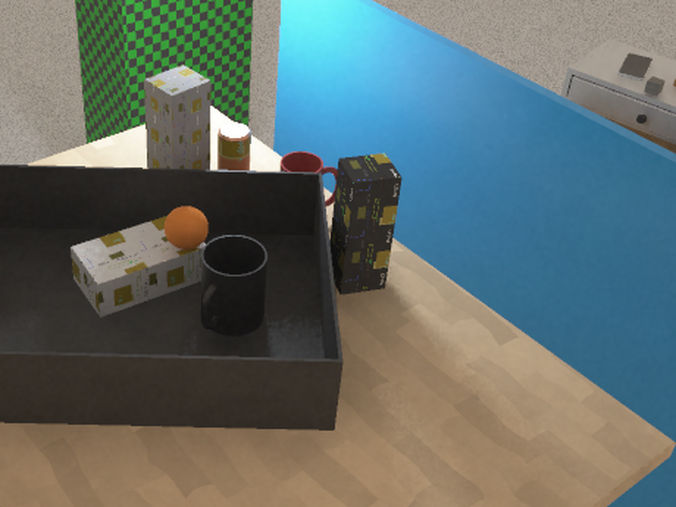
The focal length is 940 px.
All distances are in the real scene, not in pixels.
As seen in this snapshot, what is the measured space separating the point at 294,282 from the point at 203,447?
13.14 inches

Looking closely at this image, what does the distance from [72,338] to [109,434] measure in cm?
17.8

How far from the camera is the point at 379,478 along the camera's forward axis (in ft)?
3.757

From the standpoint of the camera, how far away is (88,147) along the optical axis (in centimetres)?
164.9

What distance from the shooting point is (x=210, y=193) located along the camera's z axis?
1.434 metres

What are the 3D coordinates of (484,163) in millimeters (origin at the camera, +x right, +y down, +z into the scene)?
(237, -147, 1566)

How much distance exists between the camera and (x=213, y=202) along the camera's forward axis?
4.740 feet

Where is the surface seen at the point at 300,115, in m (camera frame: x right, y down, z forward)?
(-0.075, -0.279, 1.902)

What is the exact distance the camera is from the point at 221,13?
8.180ft

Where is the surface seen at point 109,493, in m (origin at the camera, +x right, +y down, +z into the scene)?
(-0.265, 0.278, 1.086)

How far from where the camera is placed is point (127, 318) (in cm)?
131.2

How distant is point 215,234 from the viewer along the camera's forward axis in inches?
58.25

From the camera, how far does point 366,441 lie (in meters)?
1.187

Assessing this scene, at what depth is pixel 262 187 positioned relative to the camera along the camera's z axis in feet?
4.707
